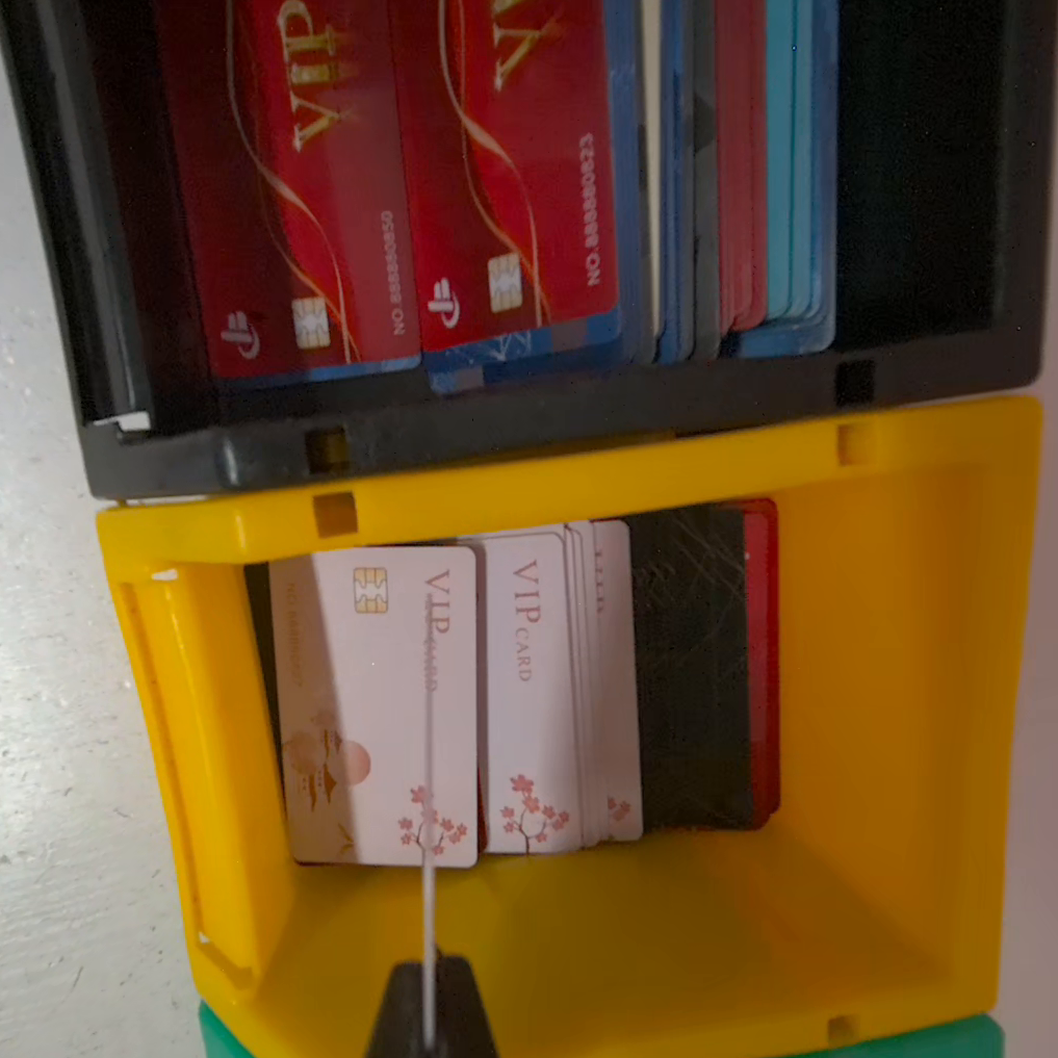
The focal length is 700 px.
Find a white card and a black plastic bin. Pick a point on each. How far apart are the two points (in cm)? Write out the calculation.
White card: at (529, 646), depth ≈ 18.7 cm
Black plastic bin: at (945, 44), depth ≈ 12.6 cm
Offset across the image ≈ 12.5 cm
Depth offset = 18.7 − 12.6 = 6.1 cm
Total distance = √(offset across the image² + depth offset²) = √(12.5² + 6.1²) = 13.9 cm
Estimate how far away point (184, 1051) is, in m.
0.224
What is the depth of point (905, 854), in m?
0.159
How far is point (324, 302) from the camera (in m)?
0.176
